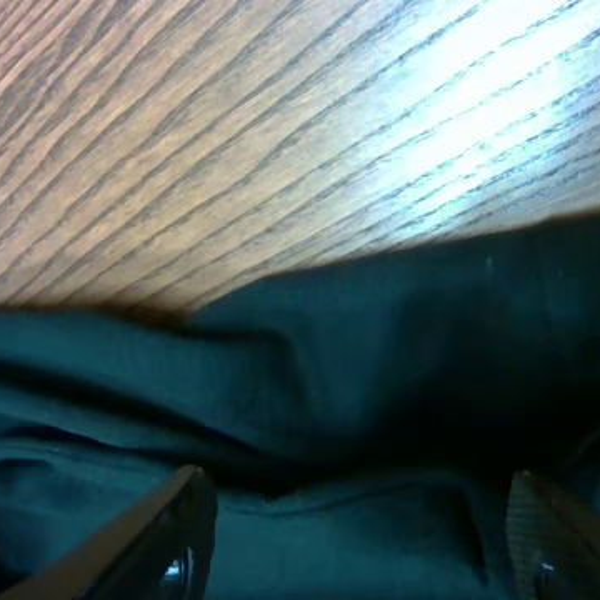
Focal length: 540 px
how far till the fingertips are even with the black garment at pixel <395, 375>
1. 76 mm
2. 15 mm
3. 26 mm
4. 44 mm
1
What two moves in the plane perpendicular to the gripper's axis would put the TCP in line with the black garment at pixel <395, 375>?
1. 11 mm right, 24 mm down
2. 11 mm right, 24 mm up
1
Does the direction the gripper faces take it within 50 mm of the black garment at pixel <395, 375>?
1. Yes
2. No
1
